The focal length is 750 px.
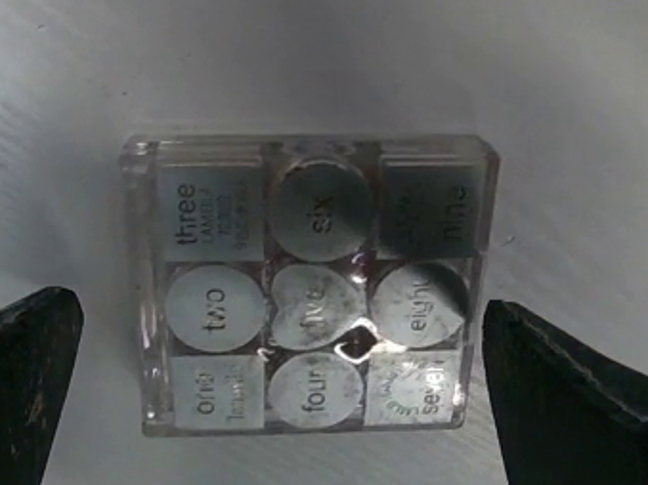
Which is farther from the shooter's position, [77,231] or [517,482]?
[77,231]

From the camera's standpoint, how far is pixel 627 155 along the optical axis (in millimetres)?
154

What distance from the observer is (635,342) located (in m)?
0.175

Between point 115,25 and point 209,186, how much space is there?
0.109 feet

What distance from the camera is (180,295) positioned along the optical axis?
0.482ft

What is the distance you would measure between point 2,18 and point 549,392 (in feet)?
0.363

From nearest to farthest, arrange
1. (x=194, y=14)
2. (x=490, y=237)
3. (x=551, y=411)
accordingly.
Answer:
(x=551, y=411)
(x=194, y=14)
(x=490, y=237)

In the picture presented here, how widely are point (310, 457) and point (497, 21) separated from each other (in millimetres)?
107

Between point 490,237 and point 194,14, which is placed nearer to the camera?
point 194,14

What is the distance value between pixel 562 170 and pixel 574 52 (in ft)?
0.079

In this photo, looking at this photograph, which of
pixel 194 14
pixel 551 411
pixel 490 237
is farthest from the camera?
pixel 490 237

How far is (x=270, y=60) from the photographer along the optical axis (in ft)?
0.454

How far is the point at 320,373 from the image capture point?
0.515ft

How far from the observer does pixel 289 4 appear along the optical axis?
13.4 cm

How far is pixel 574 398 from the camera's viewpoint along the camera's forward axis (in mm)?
99

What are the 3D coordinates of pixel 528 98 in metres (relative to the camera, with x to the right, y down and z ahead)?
(0.040, -0.028, 0.146)

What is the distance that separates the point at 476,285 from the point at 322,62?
5.5 centimetres

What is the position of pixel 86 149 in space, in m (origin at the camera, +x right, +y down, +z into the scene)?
(-0.045, -0.018, 0.143)

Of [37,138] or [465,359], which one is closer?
[37,138]

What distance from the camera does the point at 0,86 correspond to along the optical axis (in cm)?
13.6

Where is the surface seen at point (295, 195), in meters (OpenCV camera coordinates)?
(-0.005, -0.009, 0.140)

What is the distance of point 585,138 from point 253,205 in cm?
6.8

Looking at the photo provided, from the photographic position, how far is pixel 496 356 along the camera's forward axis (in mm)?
139
